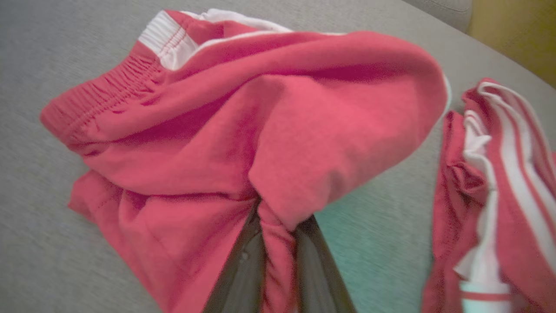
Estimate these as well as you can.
If you measured from the camera, would the point at (134,24) or the shorts at (499,173) be closer? Answer in a sentence.
Answer:
The shorts at (499,173) are in front.
Less than 0.2 m from the camera: is that where the point at (433,282) is? Yes or no?
Answer:
yes
I'd like to know the distance between the shorts at (499,173) and the point at (475,120). Measure in m. No need to be exact. Tell me briefly.
Answer:
Straight line: 0.06 m.
Depth of the point at (77,22) from the viewer, in m? No need to be exact. Answer in a sentence.
Answer:
The camera is 0.16 m from the point at (77,22).
Guess how far the point at (497,232) is from the lens. Measure in m. No need to be exact. Tell me briefly.
Answer:
Around 0.12 m.
